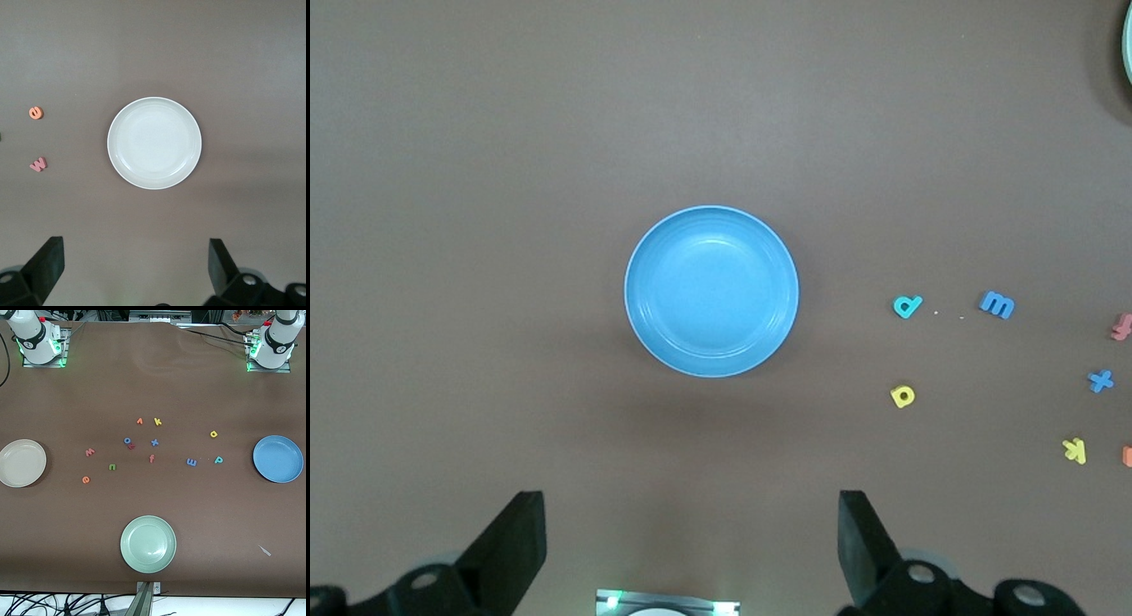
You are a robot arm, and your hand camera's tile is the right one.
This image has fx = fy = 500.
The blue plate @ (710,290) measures 198 mm across.
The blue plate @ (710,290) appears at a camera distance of 582 mm.
